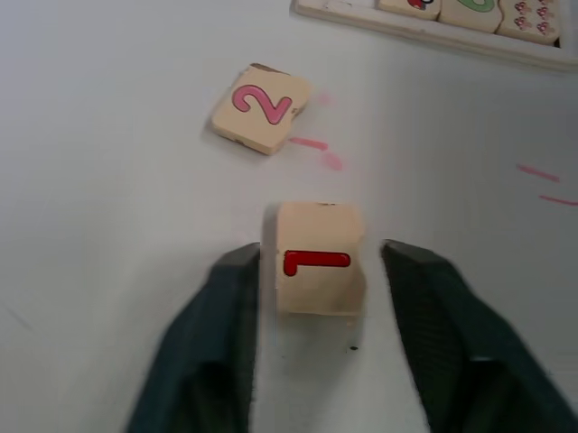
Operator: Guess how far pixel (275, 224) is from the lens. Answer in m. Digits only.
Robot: 0.116
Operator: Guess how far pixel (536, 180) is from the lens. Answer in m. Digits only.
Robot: 0.133
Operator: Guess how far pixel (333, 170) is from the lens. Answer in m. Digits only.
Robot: 0.127
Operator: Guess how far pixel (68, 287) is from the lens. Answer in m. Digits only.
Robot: 0.102
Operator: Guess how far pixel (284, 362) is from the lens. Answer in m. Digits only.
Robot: 0.098
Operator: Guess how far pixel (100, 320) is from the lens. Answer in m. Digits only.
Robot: 0.099
